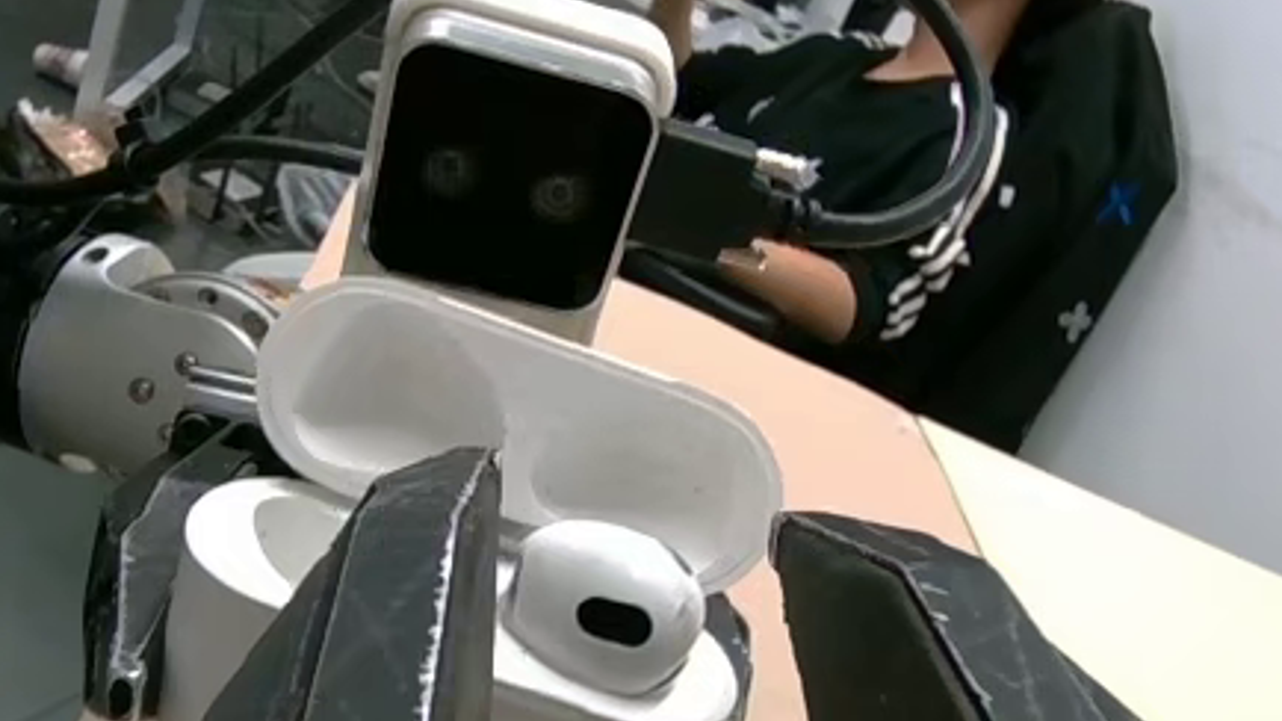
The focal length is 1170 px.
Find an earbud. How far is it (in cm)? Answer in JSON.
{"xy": [604, 601], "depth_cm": 11.2}
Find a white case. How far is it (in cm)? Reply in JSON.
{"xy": [385, 373], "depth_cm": 13.1}
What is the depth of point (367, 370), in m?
0.131
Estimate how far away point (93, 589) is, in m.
0.136
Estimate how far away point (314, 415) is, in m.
0.133
